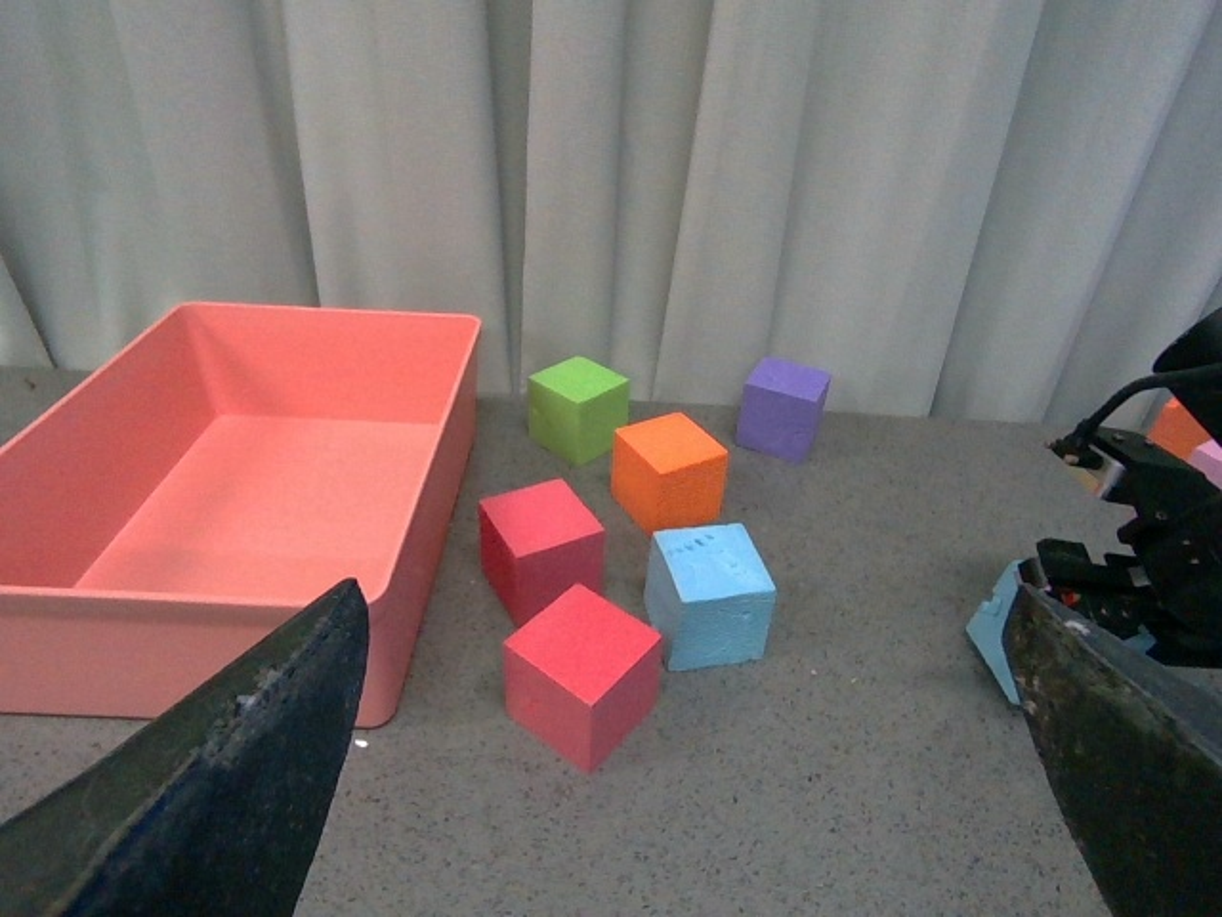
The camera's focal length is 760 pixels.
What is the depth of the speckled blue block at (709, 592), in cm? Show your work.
Real size ≈ 8.4 cm
Edges: (701, 525), (718, 665)
Size in the image = √((718 - 701)² + (665 - 525)²) = 141 px
Depth = focal length · real size / size in the image = 760 · 8.4 / 141 = 45.3 cm
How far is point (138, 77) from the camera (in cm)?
56.8
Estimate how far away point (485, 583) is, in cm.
50.5
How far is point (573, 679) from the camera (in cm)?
37.1
